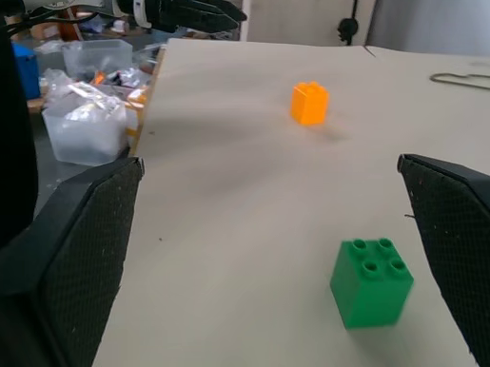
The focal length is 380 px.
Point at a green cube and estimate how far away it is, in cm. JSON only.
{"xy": [372, 280], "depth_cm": 20.4}
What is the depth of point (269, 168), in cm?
35.6
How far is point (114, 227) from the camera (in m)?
0.081
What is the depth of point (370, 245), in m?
0.224
